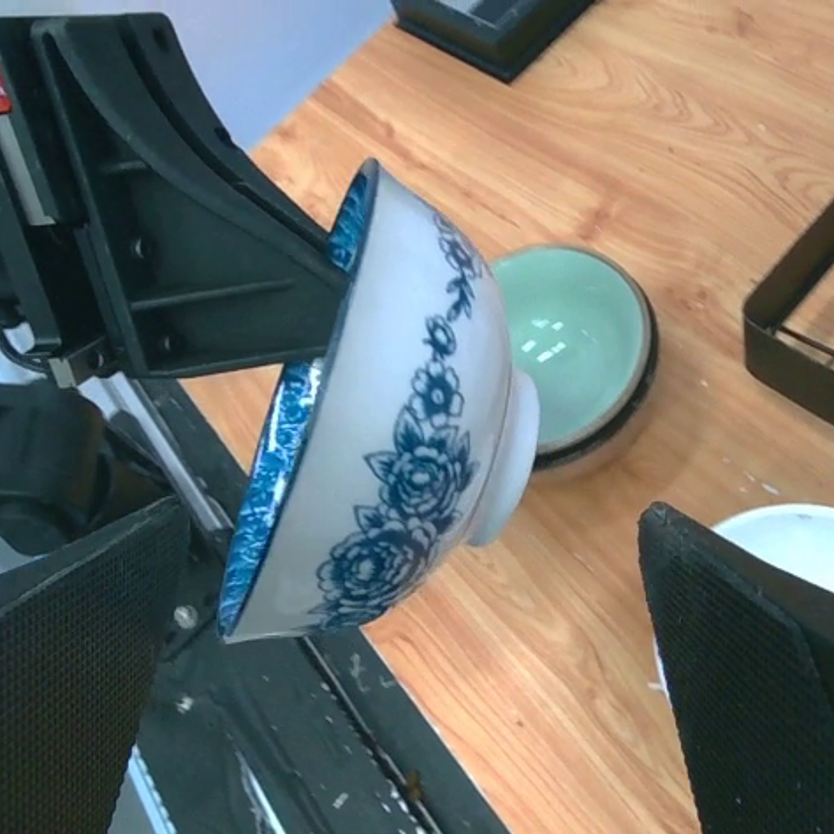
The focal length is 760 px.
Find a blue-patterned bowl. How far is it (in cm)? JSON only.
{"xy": [400, 430], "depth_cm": 13.6}
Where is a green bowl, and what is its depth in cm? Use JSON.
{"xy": [581, 321], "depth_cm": 41.2}
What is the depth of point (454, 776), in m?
0.386
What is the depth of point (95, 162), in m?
0.205
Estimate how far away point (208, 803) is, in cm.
42.2
